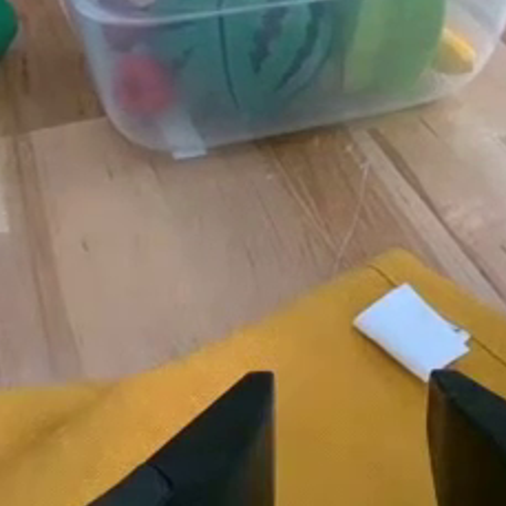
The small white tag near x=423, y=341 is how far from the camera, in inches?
Roughly 7.3 inches
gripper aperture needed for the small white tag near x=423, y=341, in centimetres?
Roughly 2.5 centimetres
